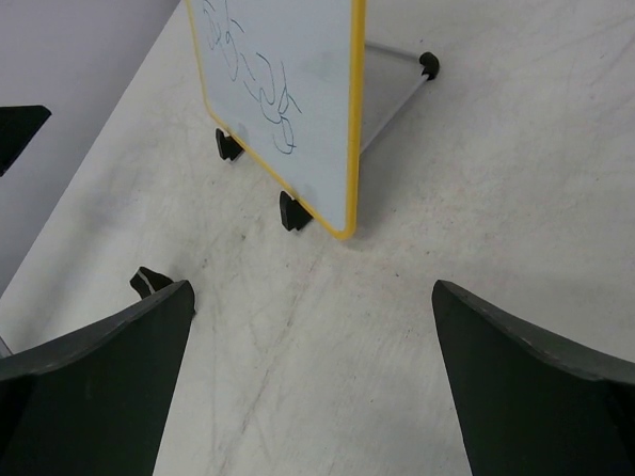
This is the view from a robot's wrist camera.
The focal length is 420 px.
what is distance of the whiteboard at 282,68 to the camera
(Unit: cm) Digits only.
28.0
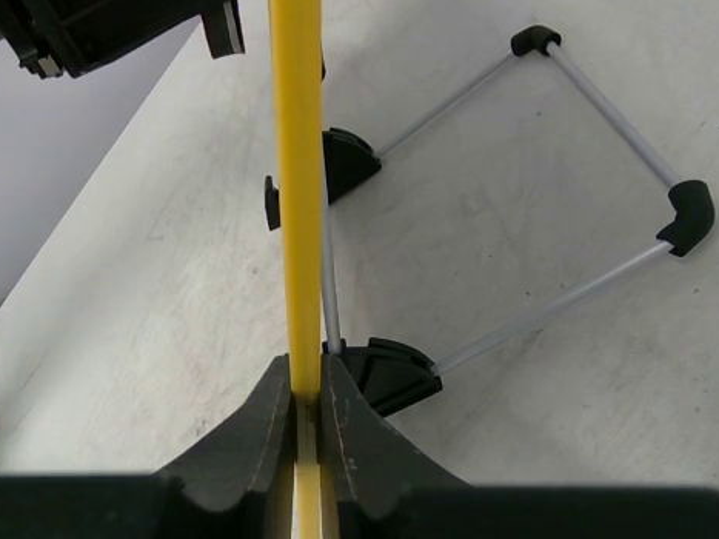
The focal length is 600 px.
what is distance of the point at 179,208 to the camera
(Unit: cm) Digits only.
48.9
